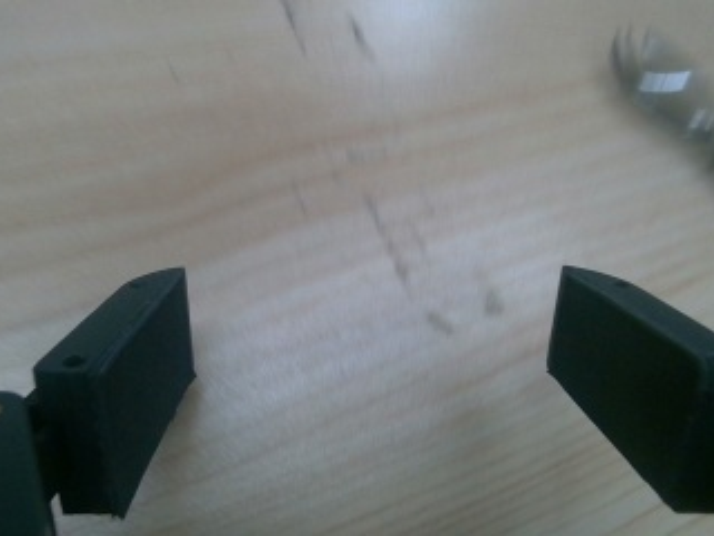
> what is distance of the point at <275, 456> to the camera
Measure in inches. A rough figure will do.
4 inches from the camera.
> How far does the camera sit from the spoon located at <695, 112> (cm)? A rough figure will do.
It's about 17 centimetres away.
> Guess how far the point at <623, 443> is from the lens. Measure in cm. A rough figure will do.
Roughly 8 centimetres.
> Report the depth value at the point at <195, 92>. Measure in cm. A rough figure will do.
13 centimetres, roughly.
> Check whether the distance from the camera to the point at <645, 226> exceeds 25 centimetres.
No.
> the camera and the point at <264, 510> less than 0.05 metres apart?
No.
